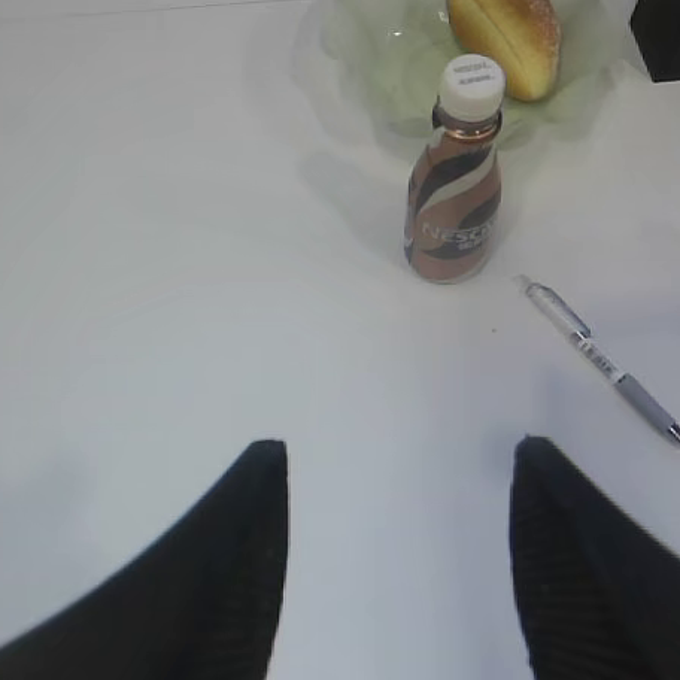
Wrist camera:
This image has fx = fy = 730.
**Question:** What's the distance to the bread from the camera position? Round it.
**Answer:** approx. 21 inches

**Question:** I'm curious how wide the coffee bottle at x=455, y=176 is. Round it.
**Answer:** approx. 2 inches

